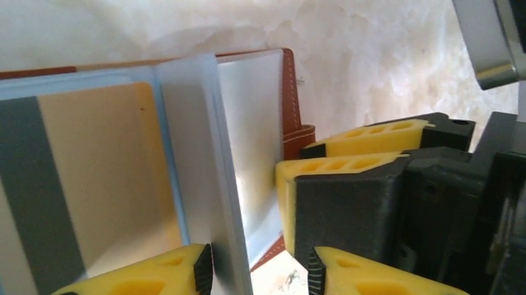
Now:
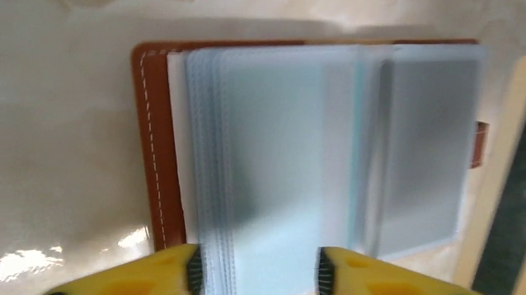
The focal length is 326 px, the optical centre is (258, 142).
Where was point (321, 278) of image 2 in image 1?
on the gripper
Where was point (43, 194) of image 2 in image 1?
out of view
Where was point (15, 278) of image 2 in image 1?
out of view
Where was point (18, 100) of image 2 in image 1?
out of view
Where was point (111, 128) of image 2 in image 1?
out of view
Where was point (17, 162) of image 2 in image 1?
out of view
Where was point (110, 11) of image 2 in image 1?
out of view
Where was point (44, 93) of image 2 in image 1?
out of view
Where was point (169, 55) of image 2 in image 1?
out of view
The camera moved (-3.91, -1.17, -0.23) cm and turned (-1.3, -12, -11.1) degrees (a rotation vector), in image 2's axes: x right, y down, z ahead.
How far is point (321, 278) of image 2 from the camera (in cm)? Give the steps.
Match in image 1: it moves with the camera, so can't triangulate
Estimated depth ≈ 8.9 cm
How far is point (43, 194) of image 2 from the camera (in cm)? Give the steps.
Match in image 1: out of view, so can't triangulate
Estimated depth ≈ 9.4 cm
